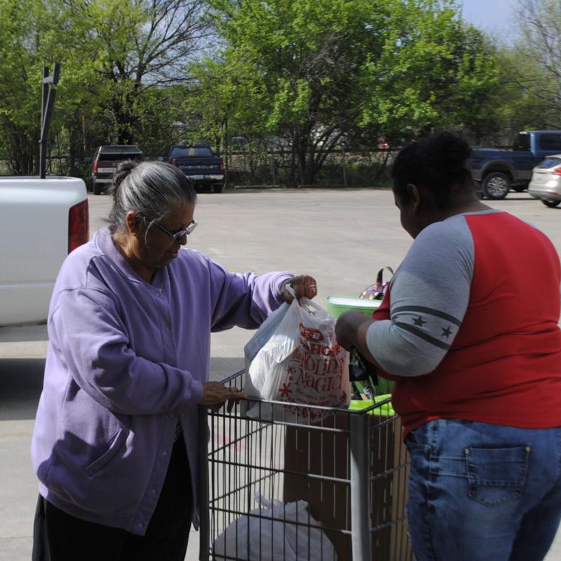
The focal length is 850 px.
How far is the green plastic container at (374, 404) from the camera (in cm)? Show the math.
Edge pixels: (348, 409), (391, 402)
Physical size ≈ 13.6 cm
Size in pixels = √((391 − 348)² + (409 − 402)²) = 44 px
Depth = focal length × physical size / size in pixels = 850 × 13.6 / 44 = 262.7 cm
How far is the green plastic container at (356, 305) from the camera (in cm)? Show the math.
Edge pixels: (325, 305), (380, 305)
Physical size ≈ 18.7 cm
Size in pixels = 380 − 325 = 55 px
Depth = focal length × physical size / size in pixels = 850 × 18.7 / 55 = 289.0 cm
